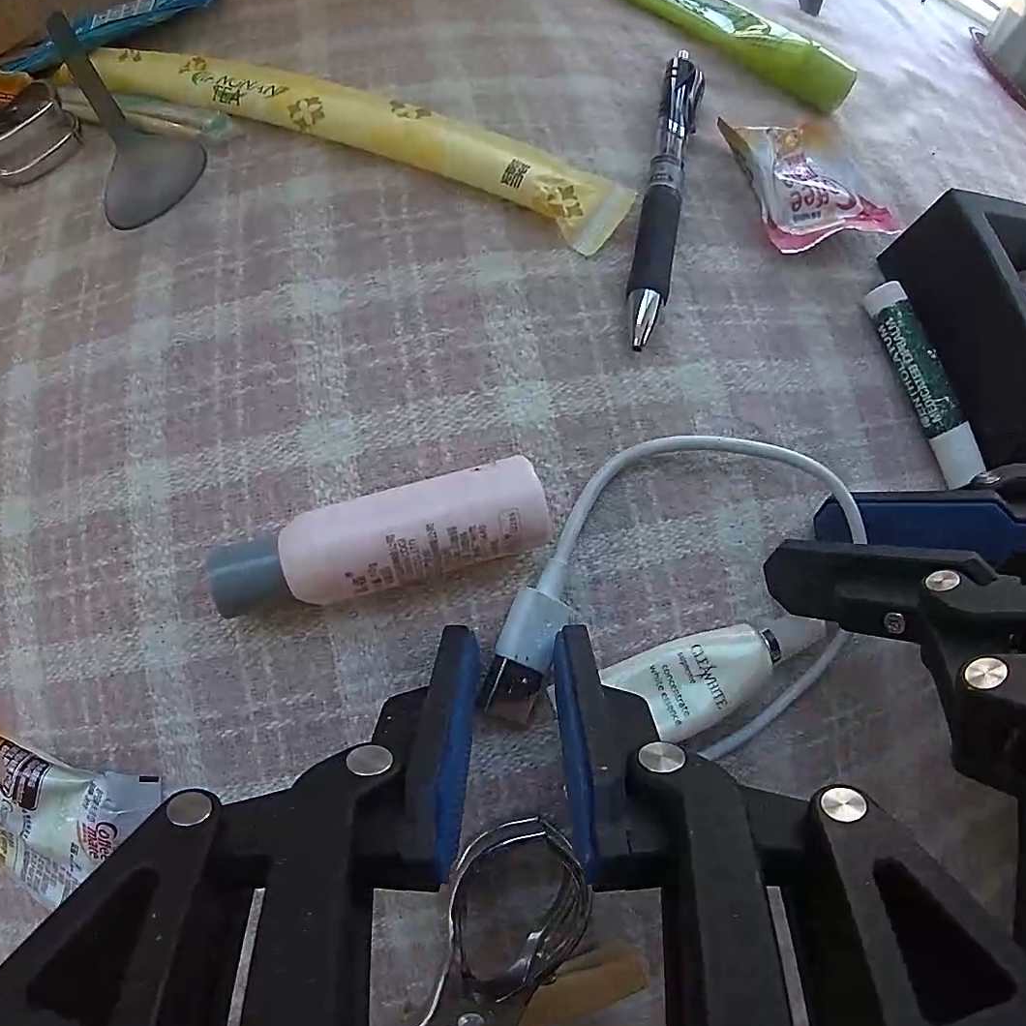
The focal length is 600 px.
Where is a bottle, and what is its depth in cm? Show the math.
Pixel: (416, 532)
Opposite edges: (365, 496), (389, 588)
Size in pixels = √((389 − 365)² + (588 − 496)²) = 95 px
True size ≈ 1.9 cm
Depth = focal length × true size / size in pixels = 600 × 1.9 / 95 = 12.0 cm
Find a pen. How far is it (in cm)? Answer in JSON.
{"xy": [648, 287], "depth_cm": 14.6}
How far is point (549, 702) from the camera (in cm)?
12.7
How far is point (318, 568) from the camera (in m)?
0.109
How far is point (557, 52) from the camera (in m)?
0.179
